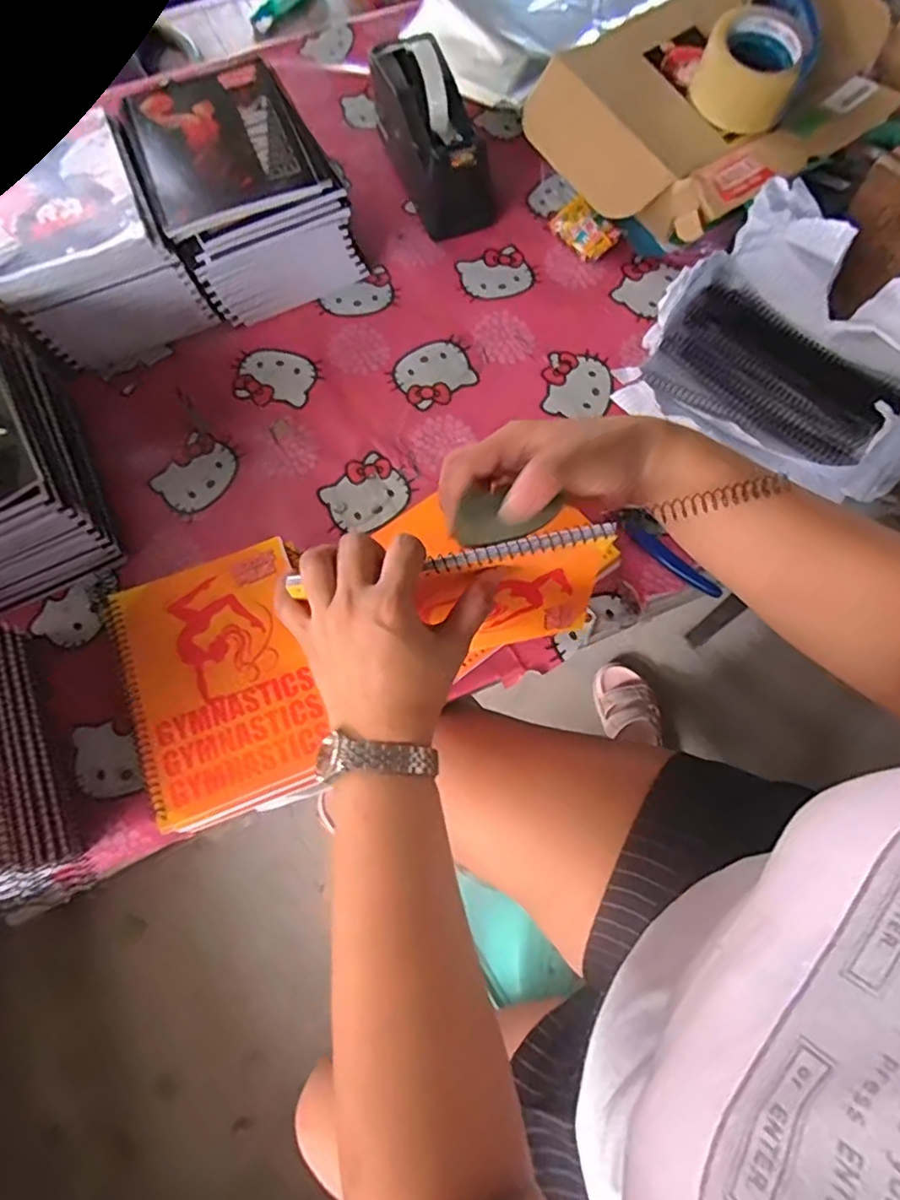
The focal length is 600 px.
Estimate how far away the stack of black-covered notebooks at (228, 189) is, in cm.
63.1
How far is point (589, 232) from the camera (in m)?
0.66
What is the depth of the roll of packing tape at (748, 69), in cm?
62.3
